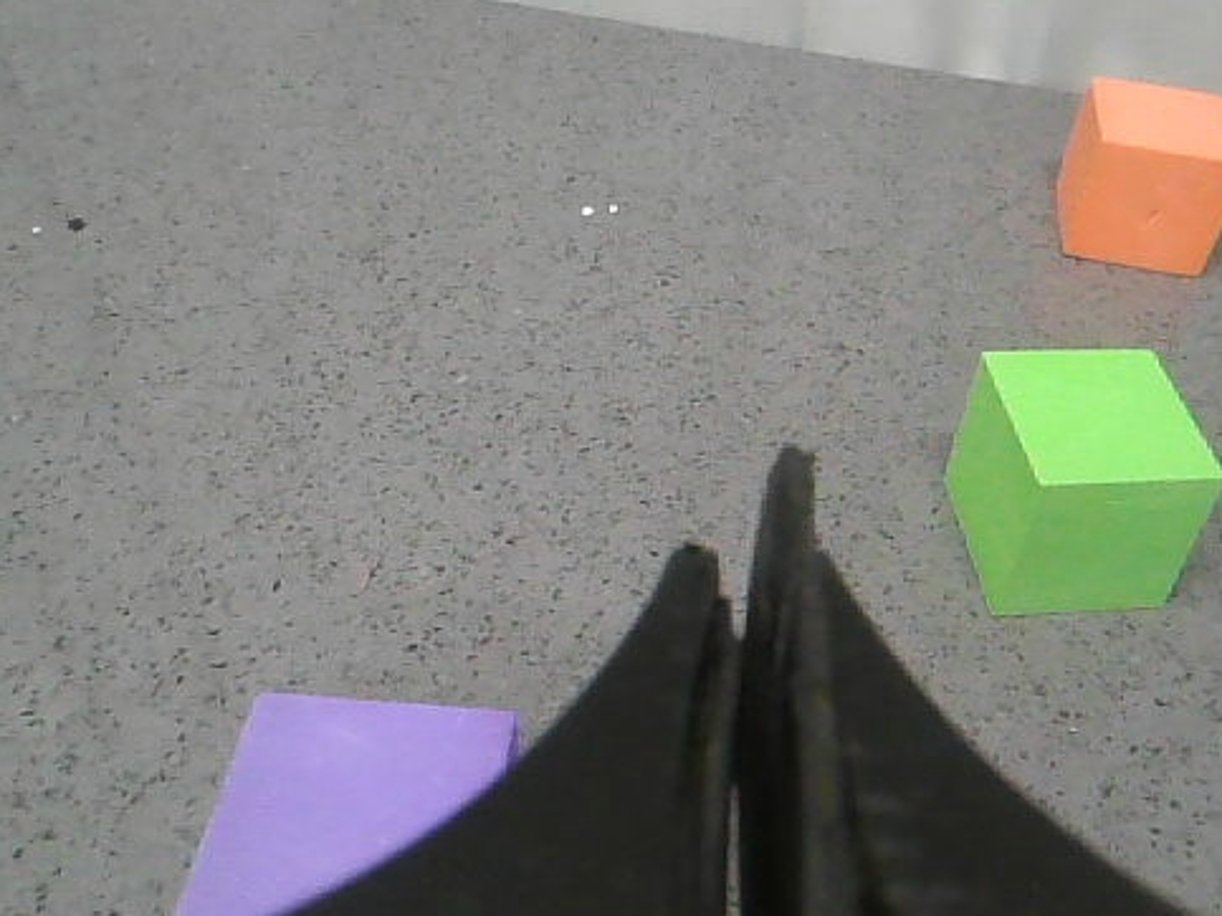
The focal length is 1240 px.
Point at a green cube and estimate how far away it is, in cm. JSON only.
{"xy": [1084, 476], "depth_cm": 36.9}
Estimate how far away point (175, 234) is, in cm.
50.7
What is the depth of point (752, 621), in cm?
12.4
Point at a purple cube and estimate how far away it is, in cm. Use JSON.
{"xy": [337, 780], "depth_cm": 27.3}
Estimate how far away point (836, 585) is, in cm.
11.0
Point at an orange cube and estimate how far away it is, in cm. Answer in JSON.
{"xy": [1152, 170], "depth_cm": 52.9}
